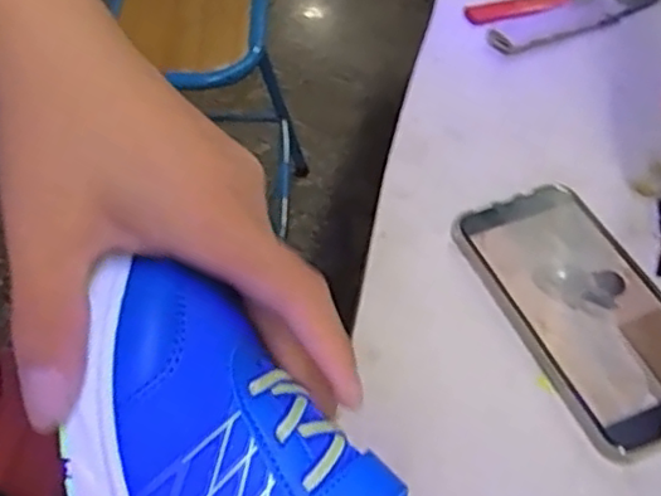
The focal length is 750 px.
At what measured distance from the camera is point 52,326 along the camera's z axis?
239mm

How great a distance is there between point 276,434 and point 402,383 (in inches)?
5.31

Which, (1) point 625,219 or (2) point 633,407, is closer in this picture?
(2) point 633,407

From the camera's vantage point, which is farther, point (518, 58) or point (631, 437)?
point (518, 58)

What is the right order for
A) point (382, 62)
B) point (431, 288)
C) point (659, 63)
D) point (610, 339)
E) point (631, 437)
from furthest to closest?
point (382, 62)
point (659, 63)
point (431, 288)
point (610, 339)
point (631, 437)

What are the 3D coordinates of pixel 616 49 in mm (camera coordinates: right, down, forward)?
(221, -153, 568)

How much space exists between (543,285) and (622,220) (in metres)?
0.08

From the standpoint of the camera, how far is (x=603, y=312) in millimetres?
394

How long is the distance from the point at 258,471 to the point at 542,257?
0.757ft

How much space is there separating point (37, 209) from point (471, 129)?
0.32 meters

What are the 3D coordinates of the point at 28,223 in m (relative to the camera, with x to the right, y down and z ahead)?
(-0.099, -0.008, 0.246)

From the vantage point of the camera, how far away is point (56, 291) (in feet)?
0.80

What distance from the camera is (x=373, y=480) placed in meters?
0.27

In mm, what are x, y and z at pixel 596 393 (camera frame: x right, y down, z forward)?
(130, 71, 364)

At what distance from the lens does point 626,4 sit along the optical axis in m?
0.59

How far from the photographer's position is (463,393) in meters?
0.38

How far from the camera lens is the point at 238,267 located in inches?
9.99

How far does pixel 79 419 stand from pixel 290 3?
1.92 m

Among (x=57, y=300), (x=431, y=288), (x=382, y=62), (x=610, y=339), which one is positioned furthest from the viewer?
(x=382, y=62)

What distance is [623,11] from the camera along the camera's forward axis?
58.6 cm

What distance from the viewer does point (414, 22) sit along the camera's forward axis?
192.5cm

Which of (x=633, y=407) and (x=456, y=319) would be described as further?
(x=456, y=319)

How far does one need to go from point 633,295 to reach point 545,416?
88 millimetres
